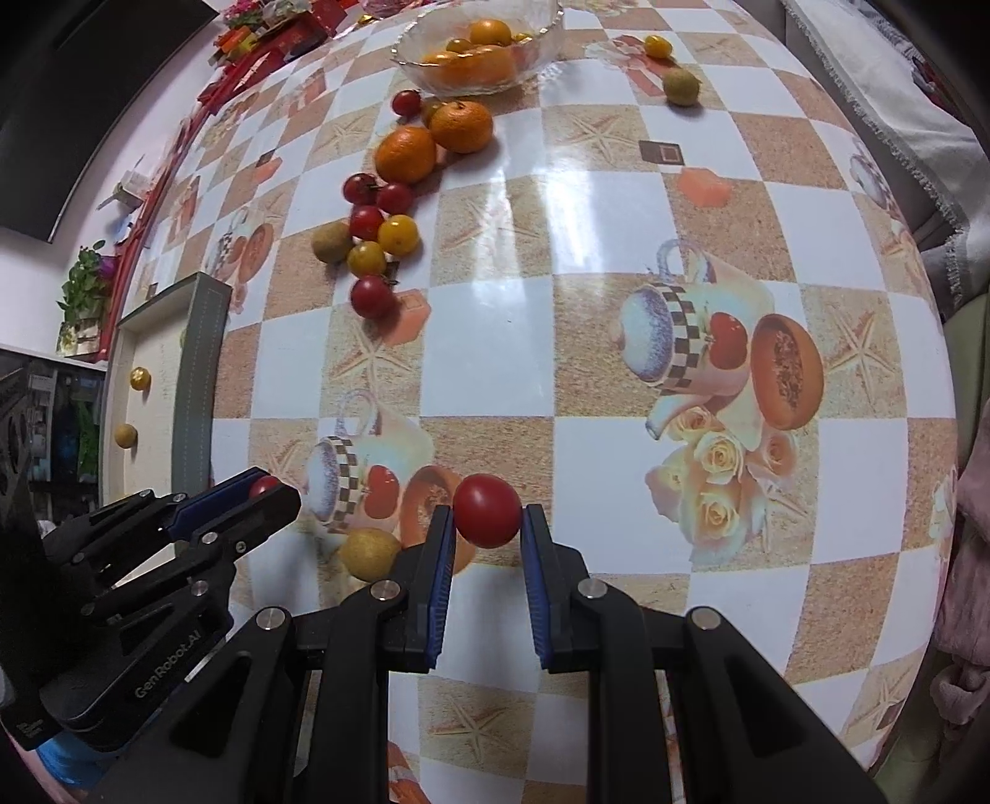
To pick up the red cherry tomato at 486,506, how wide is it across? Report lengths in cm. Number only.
2.1

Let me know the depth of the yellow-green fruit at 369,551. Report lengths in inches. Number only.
6.1

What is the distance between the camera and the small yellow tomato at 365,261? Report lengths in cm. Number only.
17.9

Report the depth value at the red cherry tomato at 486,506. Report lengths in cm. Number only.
10.9

